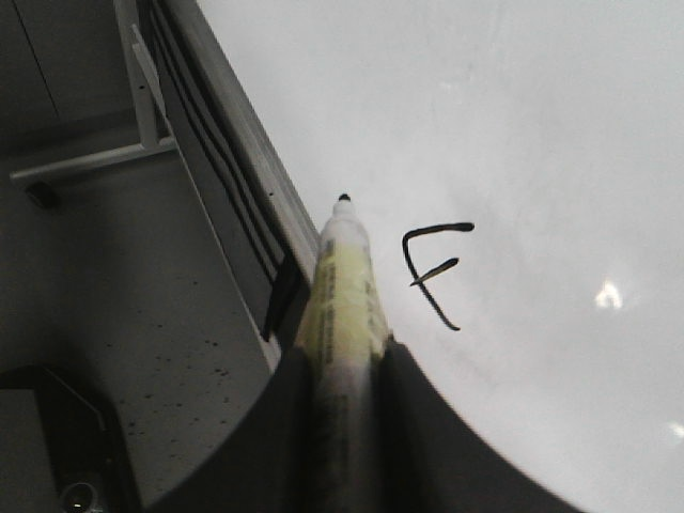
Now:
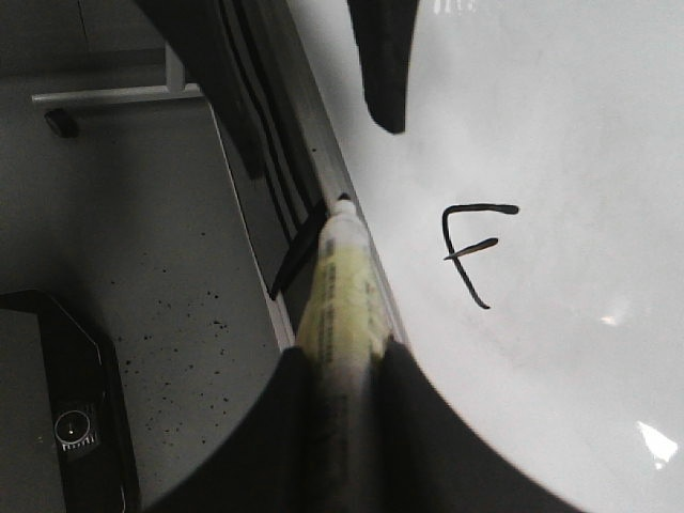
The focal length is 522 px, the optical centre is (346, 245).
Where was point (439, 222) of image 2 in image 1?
[400, 249]
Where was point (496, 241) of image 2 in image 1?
[456, 260]
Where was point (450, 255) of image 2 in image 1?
[415, 281]
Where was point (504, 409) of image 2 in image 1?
[489, 431]
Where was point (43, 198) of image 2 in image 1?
[30, 270]
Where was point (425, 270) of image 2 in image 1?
[393, 299]
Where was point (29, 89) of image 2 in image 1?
[6, 168]
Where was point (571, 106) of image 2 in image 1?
[507, 118]
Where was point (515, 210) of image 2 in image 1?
[470, 226]
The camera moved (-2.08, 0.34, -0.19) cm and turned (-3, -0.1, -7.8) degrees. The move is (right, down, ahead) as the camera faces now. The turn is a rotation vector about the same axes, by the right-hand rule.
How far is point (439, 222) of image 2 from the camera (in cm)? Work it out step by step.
Match in image 1: (400, 249)
Lens distortion: small
Without the rotation = (400, 249) rotated by (3, 0.1, 7.8) degrees = (402, 229)
Parallax in x = 402 − 439 = -37 px
Pixels from centre = 402 − 346 = 56 px
Depth = (focal length × move right − pixels from centre × move ahead) / parallax = (522 × (-2.08) − 56 × (-0.19)) / (-37) = (-1085.76 − (-10.64)) / (-37) = -1075.12 / (-37) = 29.1 cm
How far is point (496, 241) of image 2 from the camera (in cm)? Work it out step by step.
Match in image 1: (456, 260)
Lens distortion: small
Without the rotation = (456, 260) rotated by (3, 0.1, 7.8) degrees = (456, 248)
Parallax in x = 456 − 496 = -40 px
Pixels from centre = 456 − 346 = 110 px
Depth = (focal length × move right − pixels from centre × move ahead) / parallax = (522 × (-2.08) − 110 × (-0.19)) / (-40) = (-1085.76 − (-20.9)) / (-40) = -1064.86 / (-40) = 26.6 cm
